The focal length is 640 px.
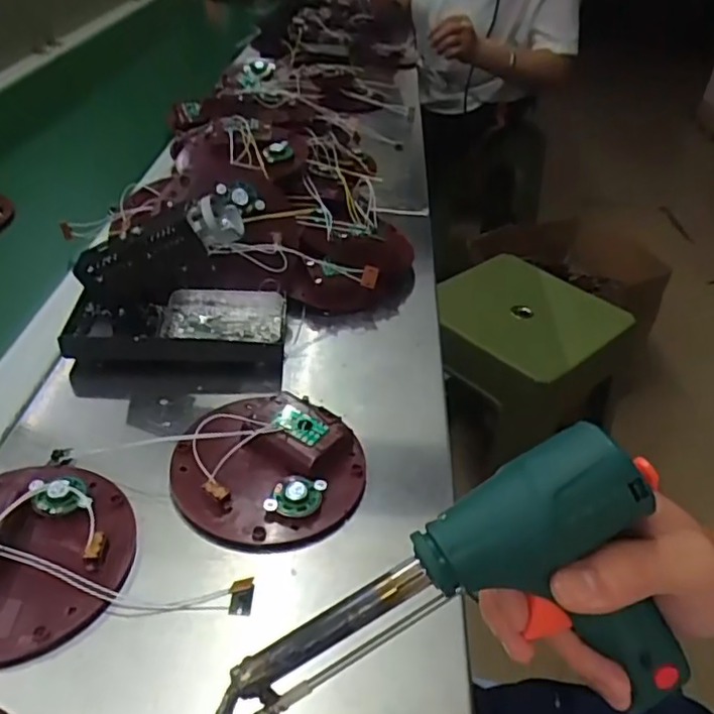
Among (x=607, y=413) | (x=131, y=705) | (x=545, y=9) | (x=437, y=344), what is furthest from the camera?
(x=607, y=413)

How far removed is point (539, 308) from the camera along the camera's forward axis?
4.324 ft

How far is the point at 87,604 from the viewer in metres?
0.335

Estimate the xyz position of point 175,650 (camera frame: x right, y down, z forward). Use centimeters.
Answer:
(-9.0, 14.6, 32.0)

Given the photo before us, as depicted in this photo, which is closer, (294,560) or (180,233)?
(294,560)

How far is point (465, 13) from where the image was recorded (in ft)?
4.442

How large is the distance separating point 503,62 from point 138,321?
1.283 meters

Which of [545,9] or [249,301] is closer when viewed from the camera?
[249,301]

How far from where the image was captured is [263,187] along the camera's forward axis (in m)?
0.572

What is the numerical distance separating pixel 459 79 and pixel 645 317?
76.0cm

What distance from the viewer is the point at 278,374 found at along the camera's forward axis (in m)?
0.515

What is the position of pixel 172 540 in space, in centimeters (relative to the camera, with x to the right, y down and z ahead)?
(-10.9, 10.8, 38.1)

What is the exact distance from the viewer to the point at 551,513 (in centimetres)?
23.7

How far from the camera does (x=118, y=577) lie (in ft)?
1.148

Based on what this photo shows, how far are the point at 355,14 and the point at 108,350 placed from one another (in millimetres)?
1744

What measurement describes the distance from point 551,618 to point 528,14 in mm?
1192

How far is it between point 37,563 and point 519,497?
0.259 m

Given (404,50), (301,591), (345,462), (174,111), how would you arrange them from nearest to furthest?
(301,591), (345,462), (174,111), (404,50)

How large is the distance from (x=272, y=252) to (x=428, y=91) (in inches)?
55.58

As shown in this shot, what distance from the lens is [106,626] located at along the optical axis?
33.2 centimetres

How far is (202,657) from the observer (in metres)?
0.322

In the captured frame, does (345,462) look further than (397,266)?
No

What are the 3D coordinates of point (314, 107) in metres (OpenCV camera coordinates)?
(-0.055, -0.321, 0.827)
